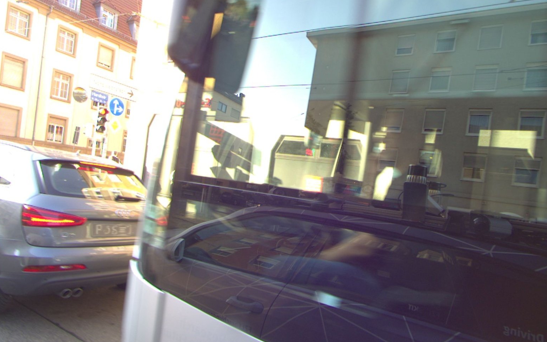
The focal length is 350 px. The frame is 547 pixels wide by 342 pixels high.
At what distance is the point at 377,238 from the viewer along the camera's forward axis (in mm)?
3405

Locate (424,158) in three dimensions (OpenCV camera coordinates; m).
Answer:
(0.48, -0.04, 1.13)

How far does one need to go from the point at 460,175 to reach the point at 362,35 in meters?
0.52

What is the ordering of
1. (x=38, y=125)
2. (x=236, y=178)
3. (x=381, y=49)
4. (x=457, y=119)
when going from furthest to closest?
(x=38, y=125) → (x=236, y=178) → (x=381, y=49) → (x=457, y=119)

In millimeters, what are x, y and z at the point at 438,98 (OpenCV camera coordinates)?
(494, -207, 1065)

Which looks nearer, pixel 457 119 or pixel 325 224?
pixel 457 119

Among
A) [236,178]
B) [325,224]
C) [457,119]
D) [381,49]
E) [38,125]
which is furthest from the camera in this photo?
[38,125]

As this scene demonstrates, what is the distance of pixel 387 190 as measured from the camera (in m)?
1.30

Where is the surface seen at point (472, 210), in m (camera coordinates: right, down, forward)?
(0.58, 0.11, 1.02)

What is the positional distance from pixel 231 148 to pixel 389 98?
56cm

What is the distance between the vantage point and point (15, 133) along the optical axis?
81.7 ft

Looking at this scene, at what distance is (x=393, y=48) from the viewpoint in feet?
3.70

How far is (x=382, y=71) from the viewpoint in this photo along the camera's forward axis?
3.81 feet

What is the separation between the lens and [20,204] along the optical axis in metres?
2.83

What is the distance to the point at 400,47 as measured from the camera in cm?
111

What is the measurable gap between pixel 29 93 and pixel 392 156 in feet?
101

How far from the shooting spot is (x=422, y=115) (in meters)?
1.13

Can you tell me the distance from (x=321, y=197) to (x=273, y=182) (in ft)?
3.52

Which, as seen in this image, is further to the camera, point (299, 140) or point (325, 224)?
point (325, 224)

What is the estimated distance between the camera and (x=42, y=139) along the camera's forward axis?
26343 millimetres

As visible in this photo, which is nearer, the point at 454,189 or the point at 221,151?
the point at 454,189

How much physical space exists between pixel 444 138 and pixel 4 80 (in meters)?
30.7

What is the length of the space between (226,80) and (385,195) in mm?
807
